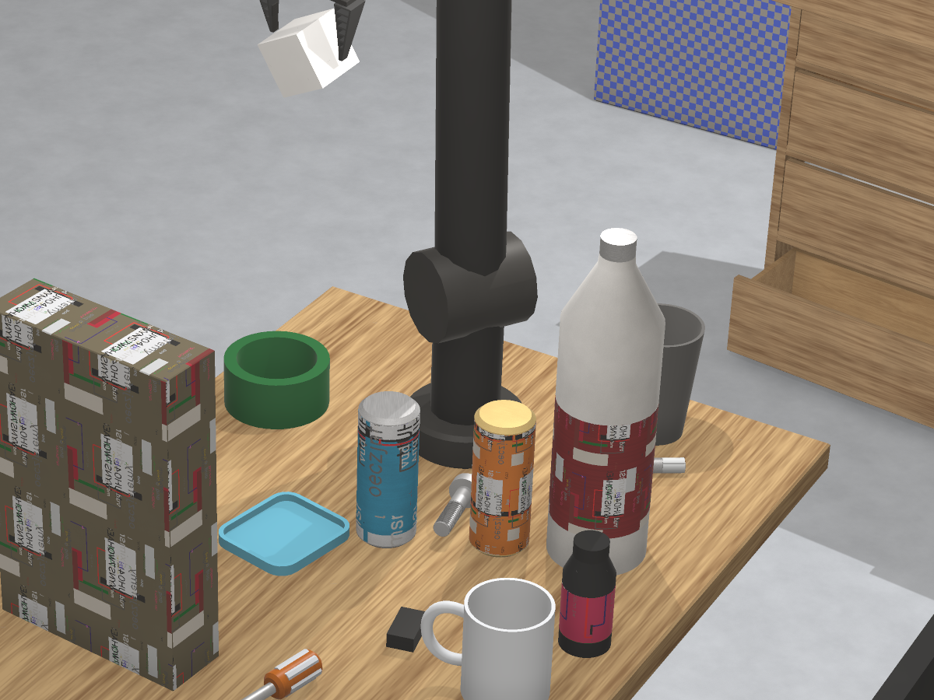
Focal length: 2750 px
What's the range from the camera to the box at column 108, row 483?
Roughly 2.16 meters
Give me the range from the camera to the surface at column 609, row 194.
Roughly 4.33 meters
i need the depth for the surface at column 516, row 231
Roughly 4.22 meters
Please verify whether the lens is less than 1.3 meters from the block at column 405, row 630.
No
